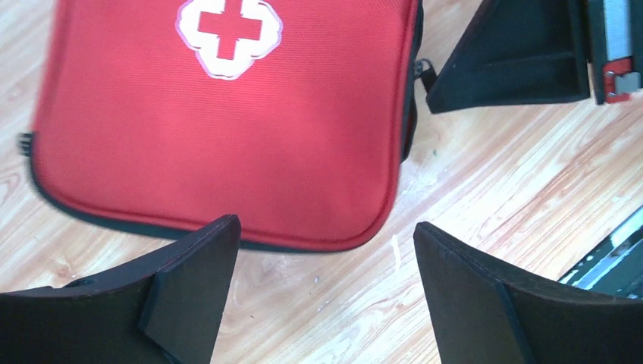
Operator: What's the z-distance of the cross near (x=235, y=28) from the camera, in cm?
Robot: Approx. 19.5 cm
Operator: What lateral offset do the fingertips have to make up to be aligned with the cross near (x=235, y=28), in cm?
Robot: Left by 5.6 cm
